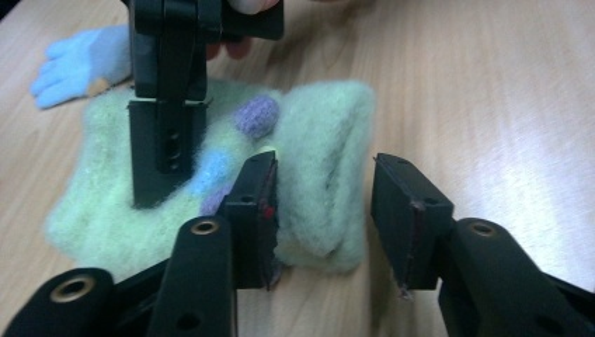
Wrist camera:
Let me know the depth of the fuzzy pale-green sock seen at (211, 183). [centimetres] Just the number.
10.1
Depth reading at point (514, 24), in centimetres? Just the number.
13.8
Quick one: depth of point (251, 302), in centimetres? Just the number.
11.2
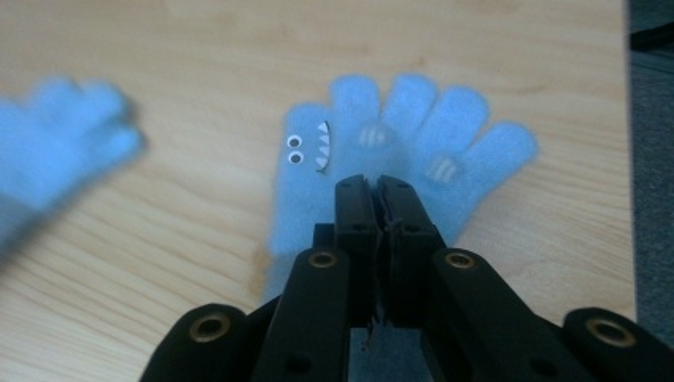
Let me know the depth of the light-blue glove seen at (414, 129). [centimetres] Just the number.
17.0
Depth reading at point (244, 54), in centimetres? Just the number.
19.8
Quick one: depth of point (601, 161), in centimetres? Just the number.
16.4
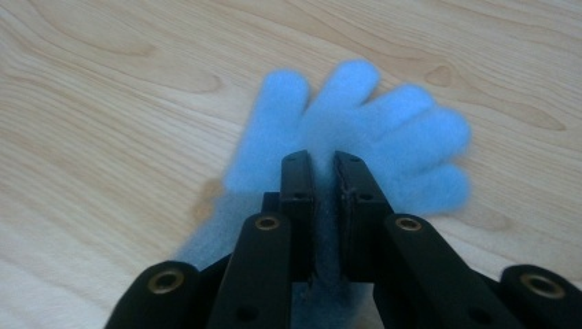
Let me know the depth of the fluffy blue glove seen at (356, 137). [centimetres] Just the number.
11.0
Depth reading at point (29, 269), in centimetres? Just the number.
10.4
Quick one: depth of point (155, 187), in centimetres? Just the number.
11.8
